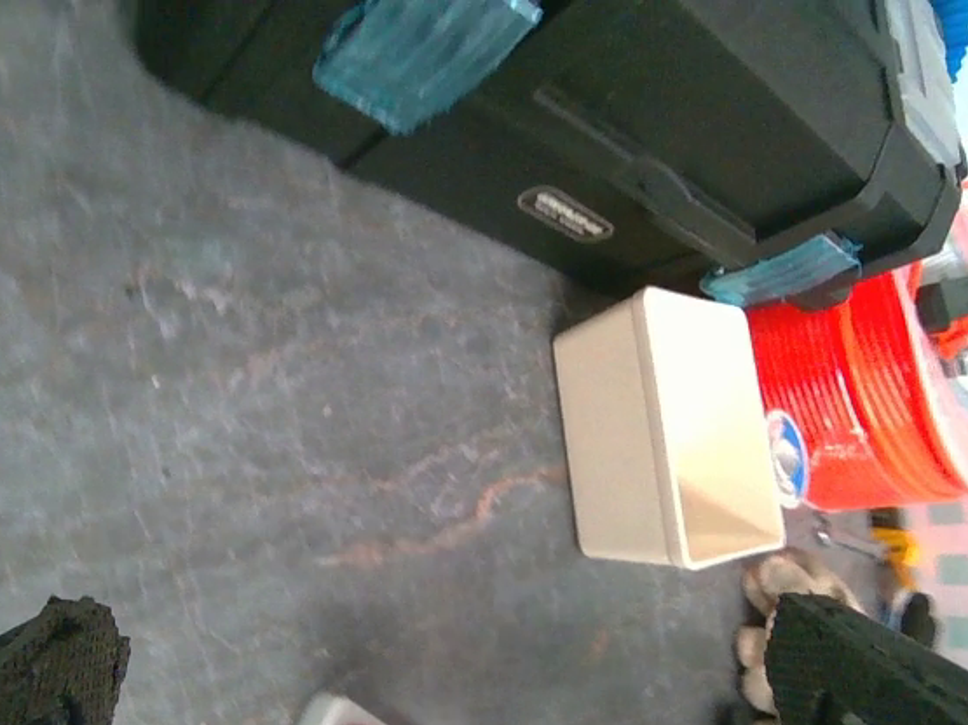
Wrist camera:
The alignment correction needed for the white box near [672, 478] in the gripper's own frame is 10.9 cm right and 9.9 cm down.
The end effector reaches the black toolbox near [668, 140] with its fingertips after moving 9.3 cm right, 5.6 cm up and 25.0 cm forward.
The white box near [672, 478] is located 26.8 cm from the end effector's fingertips.
